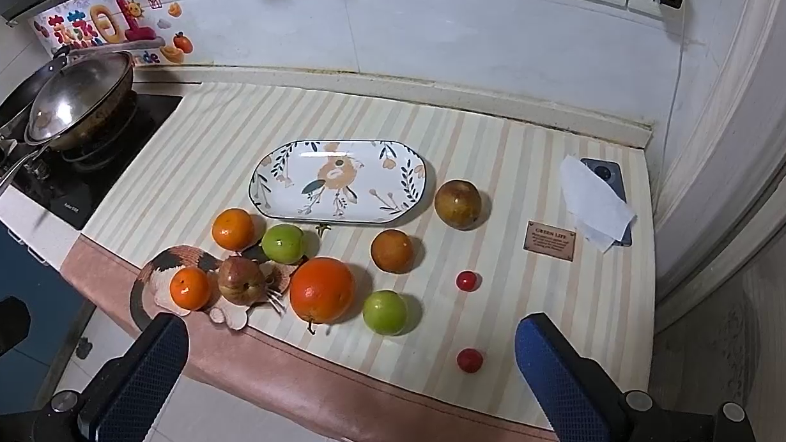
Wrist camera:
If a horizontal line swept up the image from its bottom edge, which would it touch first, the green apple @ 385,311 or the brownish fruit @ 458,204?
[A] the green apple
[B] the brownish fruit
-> [A] the green apple
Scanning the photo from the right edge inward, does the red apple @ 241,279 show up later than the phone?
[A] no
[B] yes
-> [B] yes
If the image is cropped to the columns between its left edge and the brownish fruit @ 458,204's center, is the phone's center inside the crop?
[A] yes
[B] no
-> [B] no
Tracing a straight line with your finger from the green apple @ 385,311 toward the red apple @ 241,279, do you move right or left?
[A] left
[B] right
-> [A] left
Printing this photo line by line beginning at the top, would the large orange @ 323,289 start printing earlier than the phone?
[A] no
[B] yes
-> [A] no
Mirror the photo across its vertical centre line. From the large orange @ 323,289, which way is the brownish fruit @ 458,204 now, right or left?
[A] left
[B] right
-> [A] left
